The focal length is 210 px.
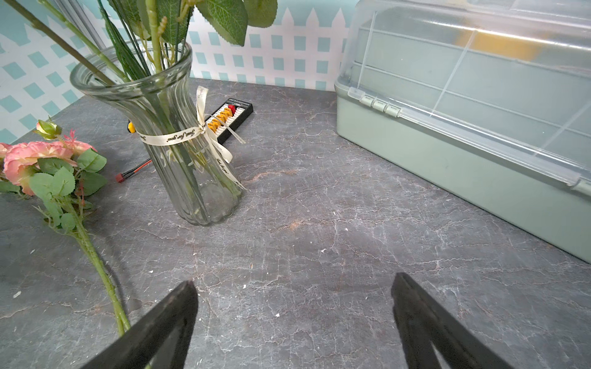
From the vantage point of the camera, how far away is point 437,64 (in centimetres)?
25.3

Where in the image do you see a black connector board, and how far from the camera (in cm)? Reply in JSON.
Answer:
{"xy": [228, 118], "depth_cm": 46.5}

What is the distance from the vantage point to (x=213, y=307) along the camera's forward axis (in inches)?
10.08

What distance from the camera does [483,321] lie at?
236 mm

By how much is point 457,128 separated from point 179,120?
0.33 m

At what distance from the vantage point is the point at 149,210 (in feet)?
1.14

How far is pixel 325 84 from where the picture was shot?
0.58 meters

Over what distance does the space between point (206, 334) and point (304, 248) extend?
0.498ft

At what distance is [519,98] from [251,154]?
15.04 inches

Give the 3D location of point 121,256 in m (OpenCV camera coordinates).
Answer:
(-0.247, 0.106, 0.301)

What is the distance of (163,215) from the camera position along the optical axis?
341 mm

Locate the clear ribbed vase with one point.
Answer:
[178,154]

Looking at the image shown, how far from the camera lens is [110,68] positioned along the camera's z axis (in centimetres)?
19.7

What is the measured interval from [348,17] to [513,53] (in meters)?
0.35

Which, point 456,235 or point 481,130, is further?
point 456,235

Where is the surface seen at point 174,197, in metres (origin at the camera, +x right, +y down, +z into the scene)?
(-0.157, 0.023, 0.280)

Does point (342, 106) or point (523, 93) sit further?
point (342, 106)

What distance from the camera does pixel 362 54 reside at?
30.4 centimetres

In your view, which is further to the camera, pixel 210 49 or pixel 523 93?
pixel 210 49
